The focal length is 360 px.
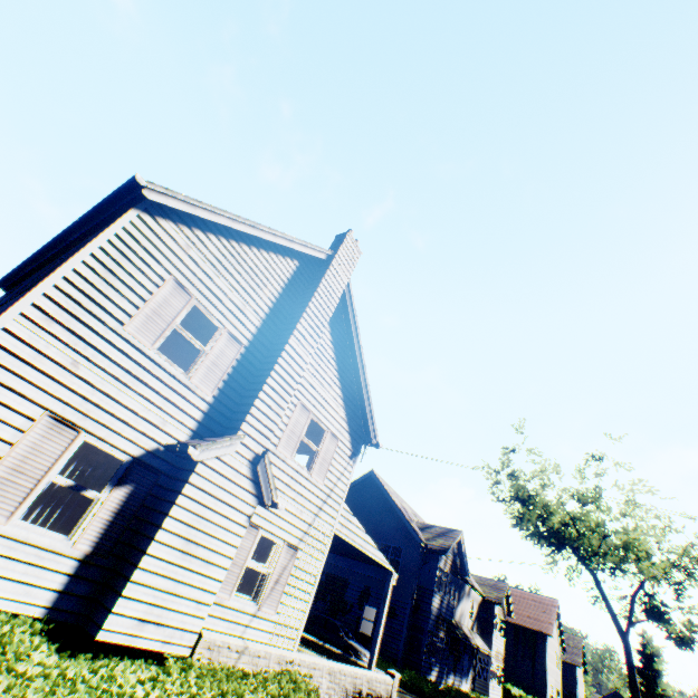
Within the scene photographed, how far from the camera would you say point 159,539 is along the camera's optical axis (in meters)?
6.74

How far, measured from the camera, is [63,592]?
6.00 metres

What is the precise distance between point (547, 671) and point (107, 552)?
5021 cm

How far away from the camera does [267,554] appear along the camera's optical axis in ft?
32.3

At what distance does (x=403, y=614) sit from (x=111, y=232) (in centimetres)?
2544

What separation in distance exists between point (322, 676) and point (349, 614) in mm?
15555

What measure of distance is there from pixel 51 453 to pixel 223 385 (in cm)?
351

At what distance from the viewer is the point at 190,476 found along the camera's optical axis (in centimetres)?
737

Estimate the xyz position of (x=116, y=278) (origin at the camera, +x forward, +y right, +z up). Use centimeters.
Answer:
(707, -461, 140)

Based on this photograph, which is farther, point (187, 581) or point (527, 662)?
point (527, 662)

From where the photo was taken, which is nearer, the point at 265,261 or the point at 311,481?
the point at 265,261

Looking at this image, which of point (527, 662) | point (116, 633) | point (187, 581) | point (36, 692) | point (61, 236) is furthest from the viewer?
point (527, 662)

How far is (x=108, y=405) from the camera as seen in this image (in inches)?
267

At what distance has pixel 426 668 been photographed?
21015mm

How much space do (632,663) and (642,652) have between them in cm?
3854

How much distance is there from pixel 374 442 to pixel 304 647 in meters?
9.35

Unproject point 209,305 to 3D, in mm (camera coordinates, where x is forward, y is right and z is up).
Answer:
(8704, -3411, 1067)

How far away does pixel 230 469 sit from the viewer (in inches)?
320

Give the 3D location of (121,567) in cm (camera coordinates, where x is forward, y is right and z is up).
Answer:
(661, -420, -402)

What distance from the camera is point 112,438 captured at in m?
6.77

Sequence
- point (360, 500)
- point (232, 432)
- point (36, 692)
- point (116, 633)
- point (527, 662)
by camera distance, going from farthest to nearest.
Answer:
point (527, 662), point (360, 500), point (232, 432), point (116, 633), point (36, 692)

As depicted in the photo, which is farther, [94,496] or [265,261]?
[265,261]

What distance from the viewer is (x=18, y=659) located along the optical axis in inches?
202
